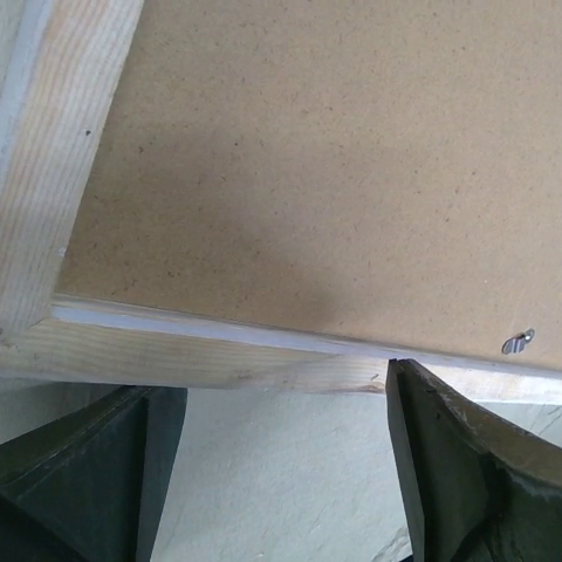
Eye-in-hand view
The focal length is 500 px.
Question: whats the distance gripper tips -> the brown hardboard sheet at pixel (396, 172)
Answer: 0.07 m

